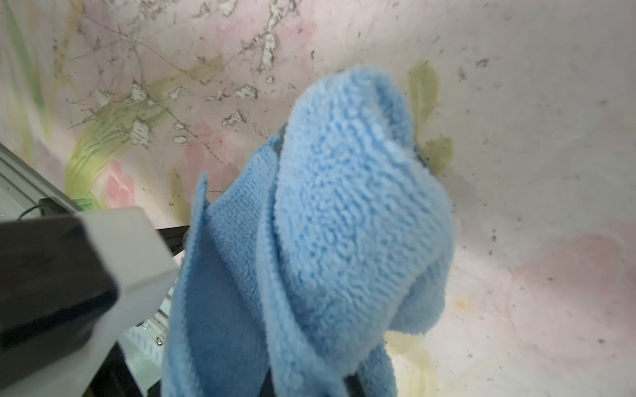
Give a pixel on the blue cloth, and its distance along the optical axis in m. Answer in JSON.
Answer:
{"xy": [340, 215], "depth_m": 0.059}

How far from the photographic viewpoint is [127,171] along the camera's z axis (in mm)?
231

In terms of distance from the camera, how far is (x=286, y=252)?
6.5 centimetres

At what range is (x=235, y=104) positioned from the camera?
165 mm

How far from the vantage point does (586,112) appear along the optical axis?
10.3 centimetres

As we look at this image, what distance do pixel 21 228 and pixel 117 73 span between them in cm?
19.4

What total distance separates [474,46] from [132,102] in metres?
0.24

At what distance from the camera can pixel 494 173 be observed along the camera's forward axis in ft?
0.39

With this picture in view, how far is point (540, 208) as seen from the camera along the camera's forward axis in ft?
0.38

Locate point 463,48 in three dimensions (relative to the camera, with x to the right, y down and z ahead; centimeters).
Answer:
(6.1, -5.9, 11.2)

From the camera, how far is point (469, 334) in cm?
14.2

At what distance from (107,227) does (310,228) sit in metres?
0.07

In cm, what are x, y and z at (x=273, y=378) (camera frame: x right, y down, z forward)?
(-1.1, 4.2, 6.3)

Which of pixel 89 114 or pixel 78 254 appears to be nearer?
pixel 78 254

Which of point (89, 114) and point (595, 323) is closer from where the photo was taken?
point (595, 323)

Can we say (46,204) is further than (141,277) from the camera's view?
Yes

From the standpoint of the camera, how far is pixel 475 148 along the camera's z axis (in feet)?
0.39

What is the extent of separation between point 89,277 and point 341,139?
73mm
